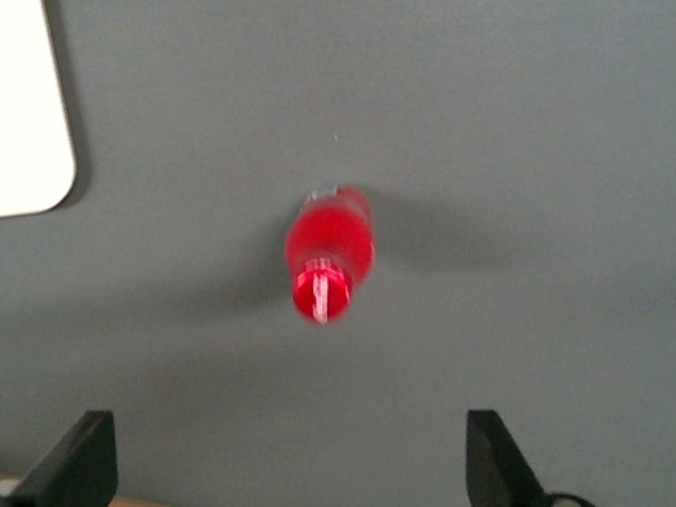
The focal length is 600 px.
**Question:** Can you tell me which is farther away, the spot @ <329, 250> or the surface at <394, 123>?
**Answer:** the surface at <394, 123>

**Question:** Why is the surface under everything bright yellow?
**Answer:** It's actually grey.

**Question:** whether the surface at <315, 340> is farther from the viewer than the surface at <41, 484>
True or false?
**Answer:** true

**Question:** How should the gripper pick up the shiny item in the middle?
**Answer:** Center the jaws on either side of its body and close them gently so it doesn't tip over.

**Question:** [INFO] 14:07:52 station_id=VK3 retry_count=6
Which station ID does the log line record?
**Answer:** VK3

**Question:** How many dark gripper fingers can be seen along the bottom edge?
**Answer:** There are two gripper fingers.

